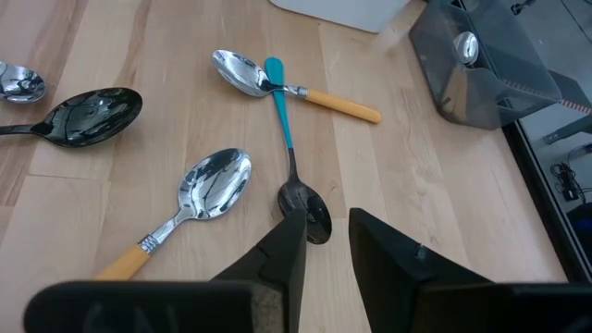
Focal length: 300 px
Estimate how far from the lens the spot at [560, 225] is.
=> It's roughly 37.6 centimetres from the lens.
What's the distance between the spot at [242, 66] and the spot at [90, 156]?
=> Best guess: 14.3 centimetres.
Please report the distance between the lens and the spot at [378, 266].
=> The camera is 7.7 centimetres from the spot at [378, 266].
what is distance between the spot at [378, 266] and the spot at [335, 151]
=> About 22.6 centimetres.
